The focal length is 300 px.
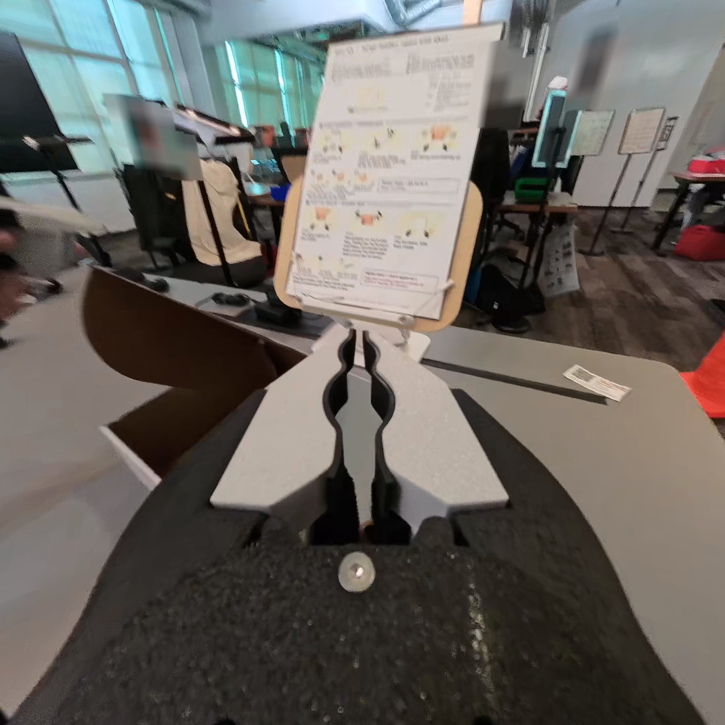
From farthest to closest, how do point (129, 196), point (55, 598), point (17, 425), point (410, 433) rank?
point (129, 196) → point (17, 425) → point (55, 598) → point (410, 433)

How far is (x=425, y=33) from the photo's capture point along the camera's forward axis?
47.8cm

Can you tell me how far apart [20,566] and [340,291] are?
51.0 centimetres

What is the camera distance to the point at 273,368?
1.605 feet

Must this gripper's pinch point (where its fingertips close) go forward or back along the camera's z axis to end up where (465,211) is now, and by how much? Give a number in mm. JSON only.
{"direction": "forward", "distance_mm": 301}

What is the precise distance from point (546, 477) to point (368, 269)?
0.476 m

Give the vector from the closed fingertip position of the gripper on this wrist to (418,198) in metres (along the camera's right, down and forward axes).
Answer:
(0.089, -0.242, 0.323)

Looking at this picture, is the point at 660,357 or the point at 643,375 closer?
the point at 643,375

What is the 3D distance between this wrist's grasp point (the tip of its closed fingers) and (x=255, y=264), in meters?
1.936

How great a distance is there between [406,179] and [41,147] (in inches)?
70.93

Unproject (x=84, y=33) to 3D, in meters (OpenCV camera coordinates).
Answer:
(-3.551, -4.192, 3.879)

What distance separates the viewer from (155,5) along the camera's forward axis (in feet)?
13.871

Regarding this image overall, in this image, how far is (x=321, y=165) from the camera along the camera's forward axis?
53.2 cm

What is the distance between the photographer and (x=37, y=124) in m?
2.755

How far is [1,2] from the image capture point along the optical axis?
327.4 cm

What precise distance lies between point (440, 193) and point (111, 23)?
6594 mm

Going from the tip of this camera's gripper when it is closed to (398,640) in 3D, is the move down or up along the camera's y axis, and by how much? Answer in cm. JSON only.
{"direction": "down", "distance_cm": 5.4}

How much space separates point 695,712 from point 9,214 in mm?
415

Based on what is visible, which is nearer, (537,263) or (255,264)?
(255,264)

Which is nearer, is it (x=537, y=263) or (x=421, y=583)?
(x=421, y=583)

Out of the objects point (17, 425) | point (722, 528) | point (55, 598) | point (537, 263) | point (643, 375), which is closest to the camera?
point (55, 598)

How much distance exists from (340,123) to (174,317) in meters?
0.438

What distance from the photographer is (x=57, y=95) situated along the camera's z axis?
3.811 m

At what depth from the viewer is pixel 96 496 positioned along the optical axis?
15.19 inches

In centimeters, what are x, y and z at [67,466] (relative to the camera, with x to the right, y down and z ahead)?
(-41.2, 14.6, 42.4)

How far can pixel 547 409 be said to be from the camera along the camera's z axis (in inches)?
19.31

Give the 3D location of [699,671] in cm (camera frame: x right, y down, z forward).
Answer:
(27.0, 24.8, 24.4)
